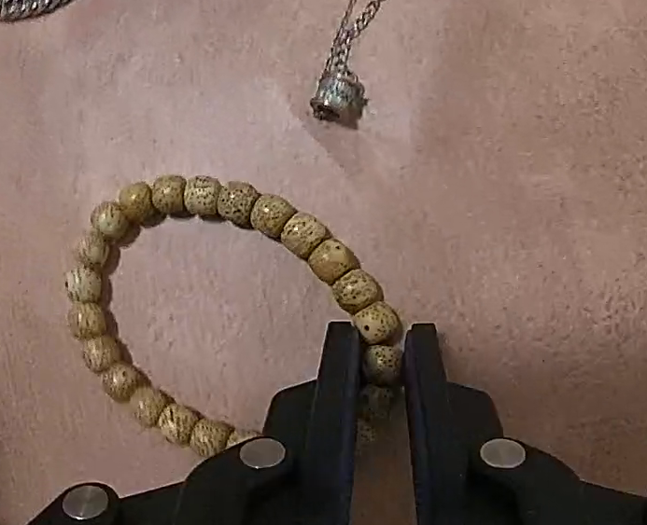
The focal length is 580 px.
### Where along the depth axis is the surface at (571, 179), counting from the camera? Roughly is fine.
5 inches

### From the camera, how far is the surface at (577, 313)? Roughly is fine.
5 inches

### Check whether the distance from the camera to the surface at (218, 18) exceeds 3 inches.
Yes

